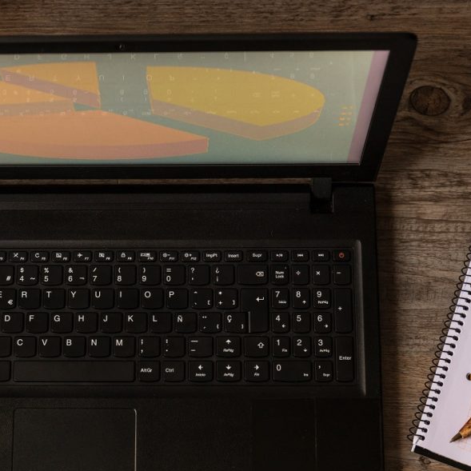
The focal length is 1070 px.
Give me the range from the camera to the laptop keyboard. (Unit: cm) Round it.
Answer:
84
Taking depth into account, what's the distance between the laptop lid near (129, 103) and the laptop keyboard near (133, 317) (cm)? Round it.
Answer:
17
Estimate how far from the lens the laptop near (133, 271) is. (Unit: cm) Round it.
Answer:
85
